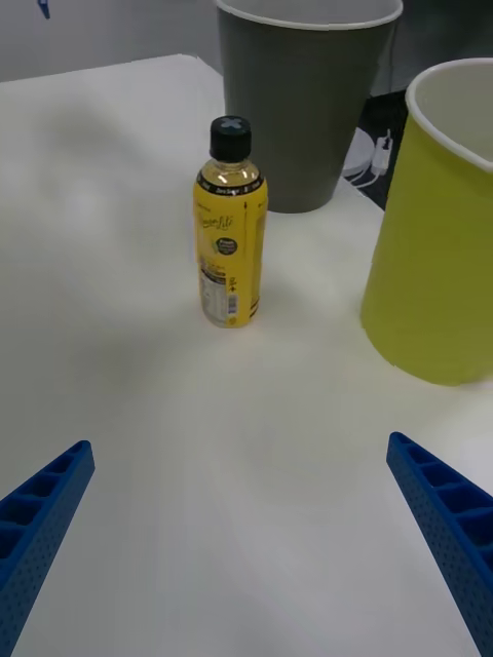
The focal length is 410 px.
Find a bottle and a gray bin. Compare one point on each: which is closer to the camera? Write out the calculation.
Bottle: pixel (230, 226), depth ≈ 33.3 cm
Gray bin: pixel (303, 98), depth ≈ 43.3 cm
Compare the depths: 33.3 < 43.3
Closer to the camera: bottle
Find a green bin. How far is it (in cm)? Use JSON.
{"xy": [438, 226], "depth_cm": 28.9}
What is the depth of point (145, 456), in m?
0.347
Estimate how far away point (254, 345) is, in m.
0.428
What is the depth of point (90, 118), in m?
0.722
